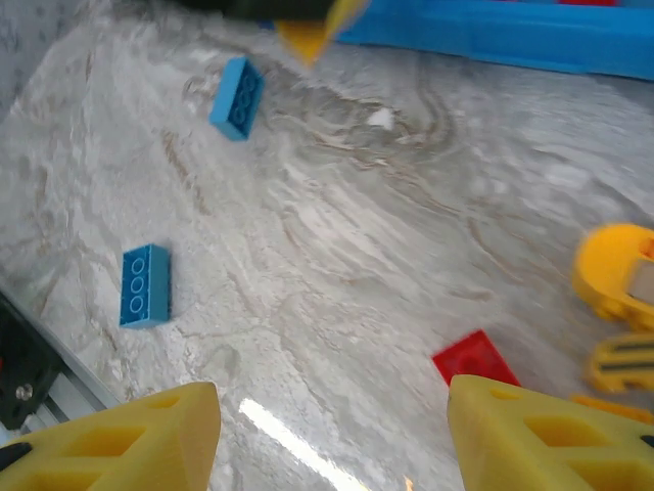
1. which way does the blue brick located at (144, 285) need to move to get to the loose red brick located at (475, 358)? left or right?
right
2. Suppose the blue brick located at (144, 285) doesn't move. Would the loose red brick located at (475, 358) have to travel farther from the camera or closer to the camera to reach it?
farther
